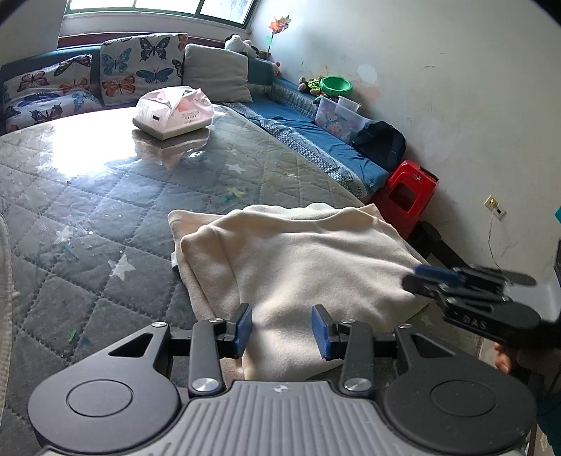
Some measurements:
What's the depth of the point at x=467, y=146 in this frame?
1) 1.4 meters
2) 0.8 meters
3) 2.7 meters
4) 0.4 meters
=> 1
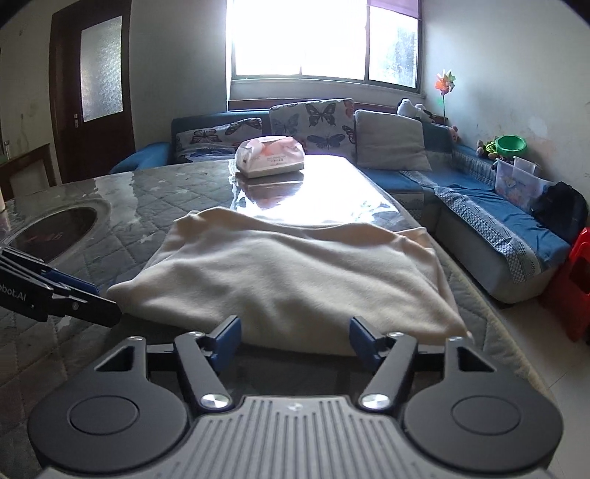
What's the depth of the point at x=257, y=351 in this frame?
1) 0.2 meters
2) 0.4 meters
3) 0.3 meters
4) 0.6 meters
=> 1
